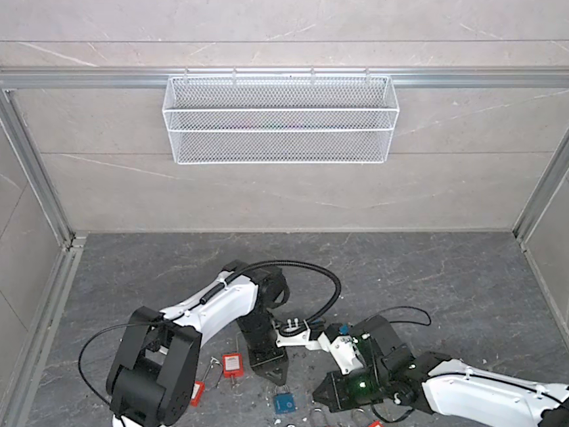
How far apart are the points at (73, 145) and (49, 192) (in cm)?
15.1
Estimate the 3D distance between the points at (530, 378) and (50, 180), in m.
1.166
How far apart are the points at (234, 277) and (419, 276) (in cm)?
59.6
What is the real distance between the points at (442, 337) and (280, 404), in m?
0.390
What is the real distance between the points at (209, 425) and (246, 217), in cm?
54.1
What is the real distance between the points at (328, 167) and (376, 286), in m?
0.302
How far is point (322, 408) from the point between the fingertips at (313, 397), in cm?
6.2
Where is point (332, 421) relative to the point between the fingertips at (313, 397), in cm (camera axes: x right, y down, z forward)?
4.1, 5.5, 3.3
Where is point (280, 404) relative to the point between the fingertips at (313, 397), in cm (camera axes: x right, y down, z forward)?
-6.0, 2.6, 4.3
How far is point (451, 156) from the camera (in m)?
1.097
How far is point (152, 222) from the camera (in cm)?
125.1
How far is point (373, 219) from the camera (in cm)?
123.5
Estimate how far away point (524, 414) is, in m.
0.511
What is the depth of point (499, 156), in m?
1.105
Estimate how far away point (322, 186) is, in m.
1.157
